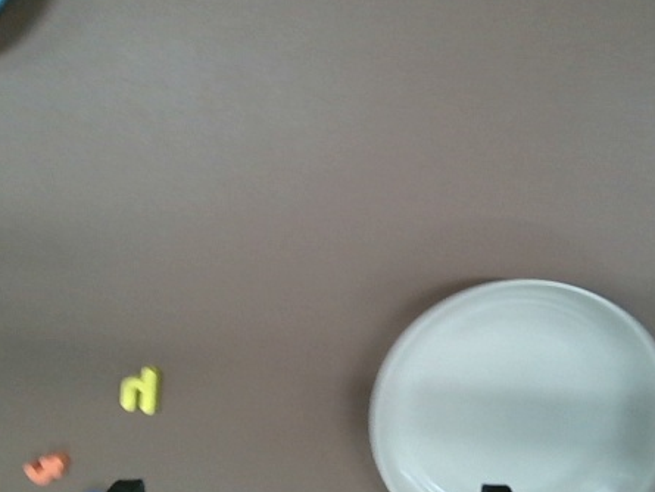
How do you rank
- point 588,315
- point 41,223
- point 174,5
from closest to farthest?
1. point 588,315
2. point 174,5
3. point 41,223

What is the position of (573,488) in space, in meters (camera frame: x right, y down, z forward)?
(0.175, 0.172, 0.383)

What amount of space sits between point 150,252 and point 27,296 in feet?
0.33

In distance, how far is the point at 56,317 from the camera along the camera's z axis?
16.50 inches

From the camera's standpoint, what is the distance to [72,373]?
42.3 cm

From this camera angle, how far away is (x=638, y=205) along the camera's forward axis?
0.36m

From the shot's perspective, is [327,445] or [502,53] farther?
[327,445]

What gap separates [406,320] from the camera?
15.33 inches

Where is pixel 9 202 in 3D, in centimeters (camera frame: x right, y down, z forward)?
(-22.3, -3.0, 41.3)

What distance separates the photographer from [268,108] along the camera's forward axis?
0.38m

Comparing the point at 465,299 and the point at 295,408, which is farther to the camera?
the point at 295,408

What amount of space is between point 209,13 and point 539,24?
0.21m

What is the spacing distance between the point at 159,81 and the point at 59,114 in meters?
0.07

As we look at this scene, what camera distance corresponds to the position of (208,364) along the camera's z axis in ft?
1.34

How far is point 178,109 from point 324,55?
10.3 centimetres

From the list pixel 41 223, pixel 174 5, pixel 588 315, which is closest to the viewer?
pixel 588 315

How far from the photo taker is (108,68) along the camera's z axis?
394 millimetres

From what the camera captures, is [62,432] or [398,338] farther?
[62,432]

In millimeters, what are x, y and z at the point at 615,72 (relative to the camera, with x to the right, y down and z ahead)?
(182, -109, 356)

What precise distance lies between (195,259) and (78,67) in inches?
5.85

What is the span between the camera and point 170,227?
0.40m

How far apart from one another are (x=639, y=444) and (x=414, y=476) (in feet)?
0.51

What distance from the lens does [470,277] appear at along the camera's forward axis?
1.251ft
